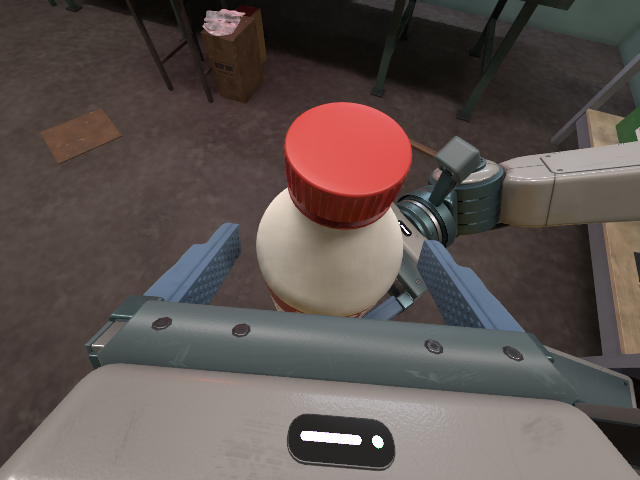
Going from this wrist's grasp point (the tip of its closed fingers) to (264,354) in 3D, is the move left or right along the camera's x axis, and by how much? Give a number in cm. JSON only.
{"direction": "left", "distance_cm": 2.0}

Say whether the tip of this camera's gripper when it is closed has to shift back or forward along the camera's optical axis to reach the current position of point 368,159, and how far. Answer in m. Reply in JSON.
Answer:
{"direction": "back", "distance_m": 0.077}

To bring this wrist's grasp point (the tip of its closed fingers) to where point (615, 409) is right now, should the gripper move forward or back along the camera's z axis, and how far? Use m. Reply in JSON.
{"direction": "forward", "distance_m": 0.493}

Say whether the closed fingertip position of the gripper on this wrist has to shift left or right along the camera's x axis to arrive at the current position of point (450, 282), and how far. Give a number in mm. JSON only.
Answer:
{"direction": "right", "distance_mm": 54}

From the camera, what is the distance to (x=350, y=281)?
12.2 centimetres

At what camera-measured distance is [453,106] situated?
177.7cm

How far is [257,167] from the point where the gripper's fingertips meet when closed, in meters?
1.401

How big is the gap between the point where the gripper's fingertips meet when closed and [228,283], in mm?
1086

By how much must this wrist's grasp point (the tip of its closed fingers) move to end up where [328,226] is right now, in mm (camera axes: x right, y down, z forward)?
(-3, -9, -66)

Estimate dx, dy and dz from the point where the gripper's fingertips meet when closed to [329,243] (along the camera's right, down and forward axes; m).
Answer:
(-0.002, -0.002, -0.053)

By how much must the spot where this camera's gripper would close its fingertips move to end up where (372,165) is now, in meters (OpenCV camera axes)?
(0.011, -0.028, -0.078)

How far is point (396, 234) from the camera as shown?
5.33 inches

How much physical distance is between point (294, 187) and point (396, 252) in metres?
0.070

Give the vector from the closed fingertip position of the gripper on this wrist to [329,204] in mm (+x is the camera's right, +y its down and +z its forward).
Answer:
(-3, -15, -79)

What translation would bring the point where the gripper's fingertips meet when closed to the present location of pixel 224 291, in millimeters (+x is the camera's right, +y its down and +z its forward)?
(-417, 218, 973)

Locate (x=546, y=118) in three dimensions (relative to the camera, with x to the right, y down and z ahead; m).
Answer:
(1.512, -0.811, 1.764)

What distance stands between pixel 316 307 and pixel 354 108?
0.296ft

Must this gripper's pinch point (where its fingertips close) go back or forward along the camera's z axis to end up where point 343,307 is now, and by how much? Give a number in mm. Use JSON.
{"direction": "back", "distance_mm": 32}

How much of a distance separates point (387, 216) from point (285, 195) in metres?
0.049

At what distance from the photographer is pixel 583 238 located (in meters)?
1.344
